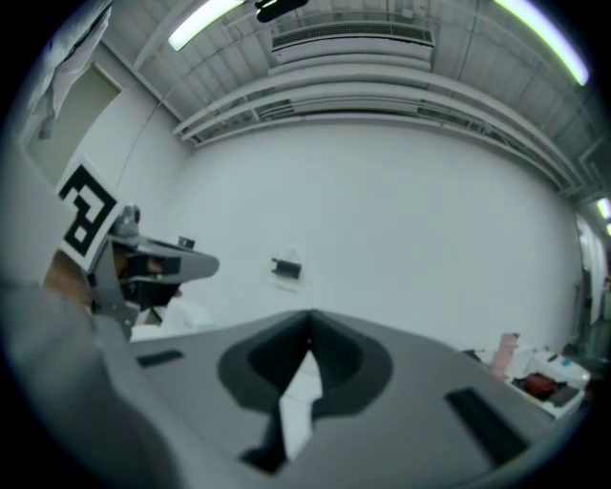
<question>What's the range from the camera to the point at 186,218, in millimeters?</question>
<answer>Around 1413 mm.</answer>
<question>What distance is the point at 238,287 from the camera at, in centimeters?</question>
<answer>Around 99 cm.</answer>
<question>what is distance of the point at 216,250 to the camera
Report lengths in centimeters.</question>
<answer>Around 114 cm.</answer>
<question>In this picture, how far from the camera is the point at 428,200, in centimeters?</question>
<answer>Around 80 cm.</answer>
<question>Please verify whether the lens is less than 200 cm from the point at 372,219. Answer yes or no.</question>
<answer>Yes.</answer>
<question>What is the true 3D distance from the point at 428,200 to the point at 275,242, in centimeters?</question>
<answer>Around 111 cm.</answer>
